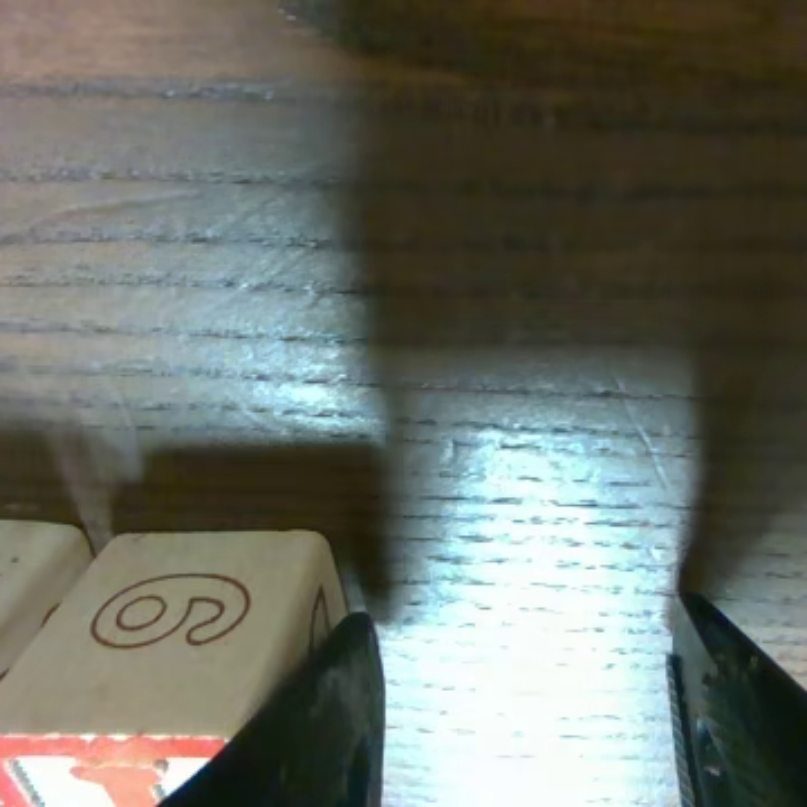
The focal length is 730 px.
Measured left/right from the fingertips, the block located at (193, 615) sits 3.5 centimeters left.
